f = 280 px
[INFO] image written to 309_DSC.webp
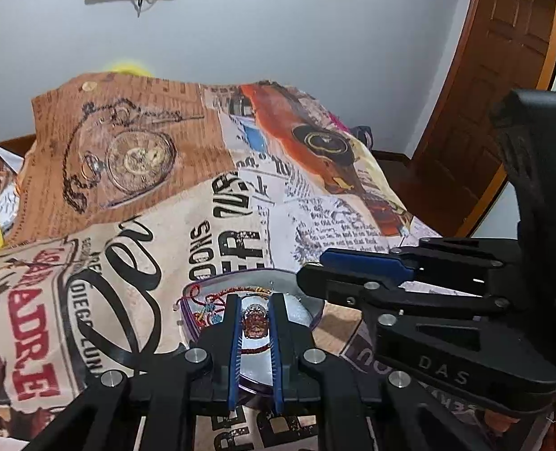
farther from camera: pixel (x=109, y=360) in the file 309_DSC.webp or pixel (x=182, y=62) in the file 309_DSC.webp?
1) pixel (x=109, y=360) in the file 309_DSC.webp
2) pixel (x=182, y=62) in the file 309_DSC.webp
2)
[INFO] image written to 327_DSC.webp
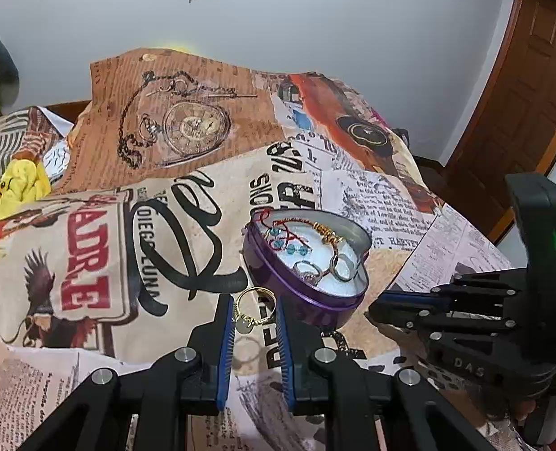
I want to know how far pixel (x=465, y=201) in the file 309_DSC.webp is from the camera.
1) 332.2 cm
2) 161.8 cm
2)
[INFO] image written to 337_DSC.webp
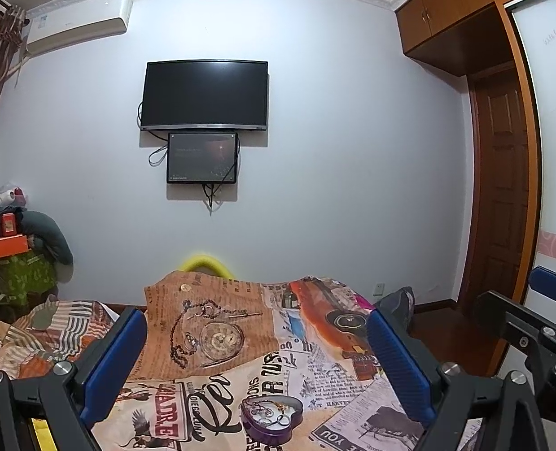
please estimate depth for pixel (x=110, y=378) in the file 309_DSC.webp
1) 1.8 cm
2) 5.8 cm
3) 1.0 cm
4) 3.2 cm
2)
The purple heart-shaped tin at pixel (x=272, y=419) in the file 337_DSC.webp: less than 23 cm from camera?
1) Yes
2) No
2)
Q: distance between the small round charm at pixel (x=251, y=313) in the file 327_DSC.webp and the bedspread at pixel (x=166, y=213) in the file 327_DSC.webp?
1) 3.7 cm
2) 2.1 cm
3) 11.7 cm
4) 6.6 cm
3)
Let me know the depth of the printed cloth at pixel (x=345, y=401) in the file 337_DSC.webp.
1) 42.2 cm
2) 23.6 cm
1)
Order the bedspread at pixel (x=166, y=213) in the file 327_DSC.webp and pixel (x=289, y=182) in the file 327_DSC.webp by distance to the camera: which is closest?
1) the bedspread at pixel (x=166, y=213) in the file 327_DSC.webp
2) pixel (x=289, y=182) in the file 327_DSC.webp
1)
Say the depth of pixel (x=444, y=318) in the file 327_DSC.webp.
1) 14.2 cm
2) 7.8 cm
1)
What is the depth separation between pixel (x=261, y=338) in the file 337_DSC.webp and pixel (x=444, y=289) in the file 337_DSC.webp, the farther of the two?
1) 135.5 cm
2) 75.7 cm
1)
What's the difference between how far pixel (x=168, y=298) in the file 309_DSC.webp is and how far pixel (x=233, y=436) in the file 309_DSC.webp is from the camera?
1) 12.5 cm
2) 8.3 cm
2)
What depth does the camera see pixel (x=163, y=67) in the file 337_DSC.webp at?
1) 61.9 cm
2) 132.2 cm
2)
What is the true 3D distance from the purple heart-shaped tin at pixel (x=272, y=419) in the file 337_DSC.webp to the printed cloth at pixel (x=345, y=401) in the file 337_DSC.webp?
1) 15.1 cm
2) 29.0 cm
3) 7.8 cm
1)
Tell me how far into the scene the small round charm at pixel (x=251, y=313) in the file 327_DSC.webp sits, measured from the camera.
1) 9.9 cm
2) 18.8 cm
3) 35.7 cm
2)
